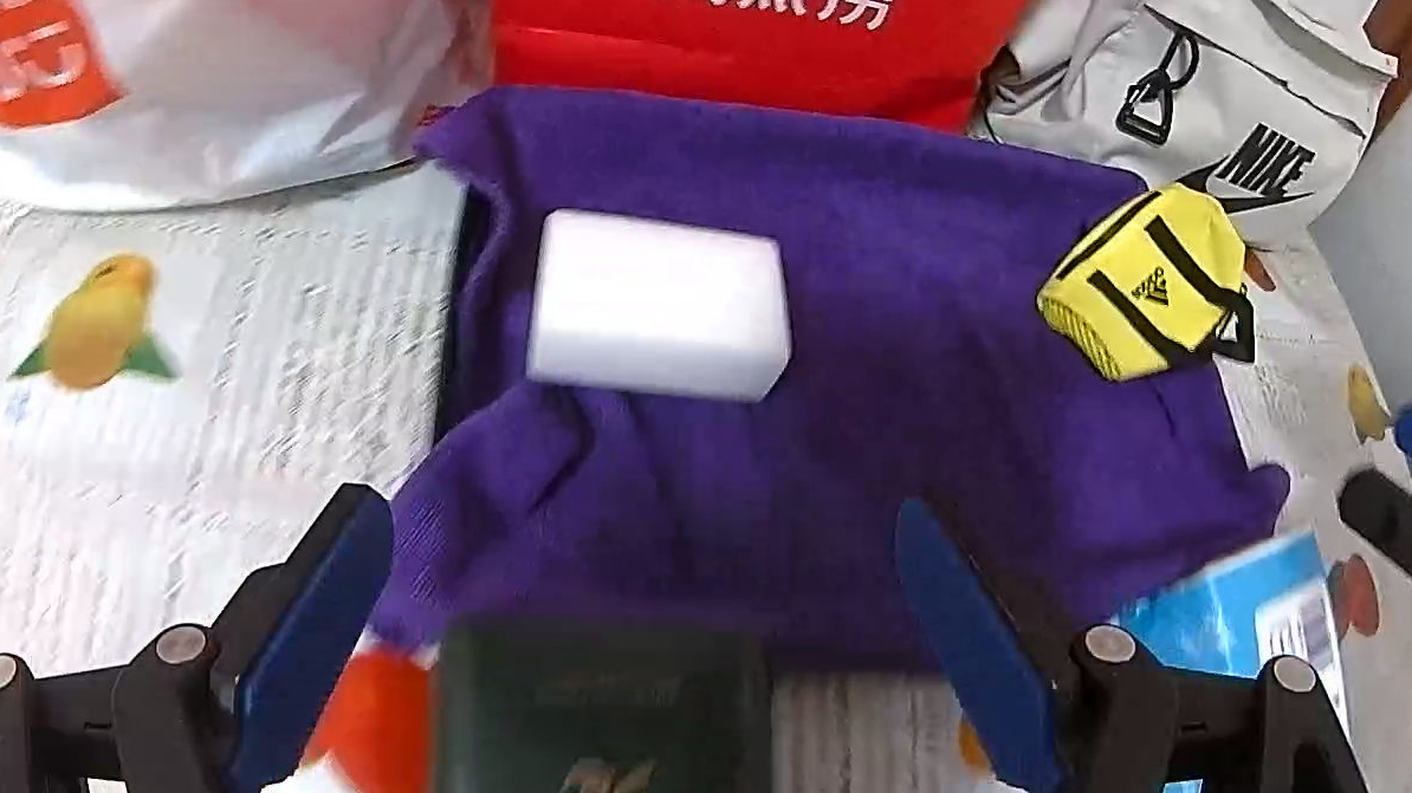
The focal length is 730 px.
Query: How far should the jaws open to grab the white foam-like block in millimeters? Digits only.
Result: 56
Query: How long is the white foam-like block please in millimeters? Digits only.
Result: 81
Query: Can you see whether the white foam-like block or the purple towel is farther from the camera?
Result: purple towel
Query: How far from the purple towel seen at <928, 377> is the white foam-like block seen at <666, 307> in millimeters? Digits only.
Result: 121
